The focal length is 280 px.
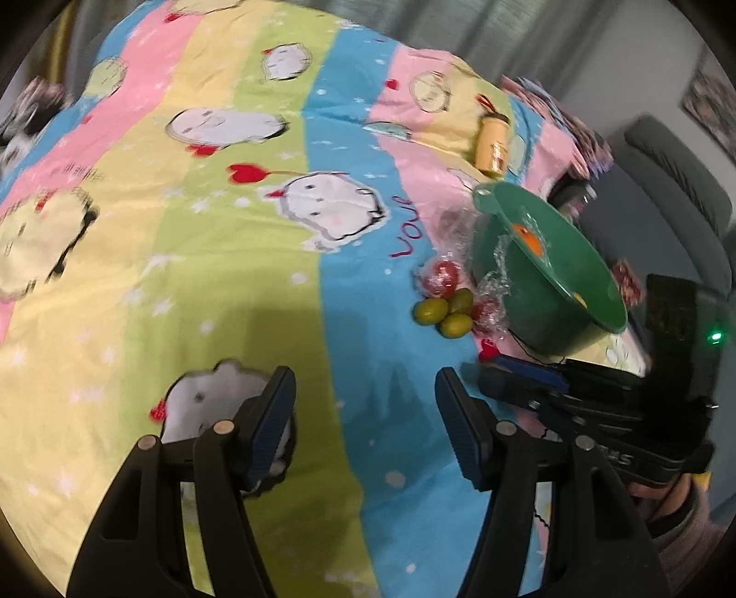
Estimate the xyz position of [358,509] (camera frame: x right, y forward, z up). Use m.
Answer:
(-0.005, 0.109, -0.101)

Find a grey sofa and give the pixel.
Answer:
(681, 157)

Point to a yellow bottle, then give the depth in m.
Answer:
[493,145], 0.474 m

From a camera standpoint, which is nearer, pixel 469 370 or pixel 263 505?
pixel 263 505

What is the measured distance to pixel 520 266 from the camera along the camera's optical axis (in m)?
0.19

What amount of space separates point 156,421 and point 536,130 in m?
0.88

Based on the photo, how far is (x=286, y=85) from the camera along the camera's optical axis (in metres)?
0.36

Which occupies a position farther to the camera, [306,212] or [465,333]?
[306,212]

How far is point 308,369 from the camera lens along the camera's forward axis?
0.15 metres

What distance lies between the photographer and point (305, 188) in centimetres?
24.8

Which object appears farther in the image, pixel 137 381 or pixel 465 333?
pixel 465 333

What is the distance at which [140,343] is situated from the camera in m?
0.12

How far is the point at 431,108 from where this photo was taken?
446 millimetres

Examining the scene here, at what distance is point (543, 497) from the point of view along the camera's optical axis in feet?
0.45

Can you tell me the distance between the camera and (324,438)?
12.9 centimetres

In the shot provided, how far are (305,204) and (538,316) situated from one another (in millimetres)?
218

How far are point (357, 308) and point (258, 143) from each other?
239 millimetres

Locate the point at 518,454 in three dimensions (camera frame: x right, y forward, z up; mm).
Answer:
(41, 61, -42)

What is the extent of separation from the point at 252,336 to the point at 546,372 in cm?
18.7

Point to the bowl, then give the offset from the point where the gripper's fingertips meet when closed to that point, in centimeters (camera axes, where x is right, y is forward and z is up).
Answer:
(594,295), offset (28.2, 14.0, 4.2)
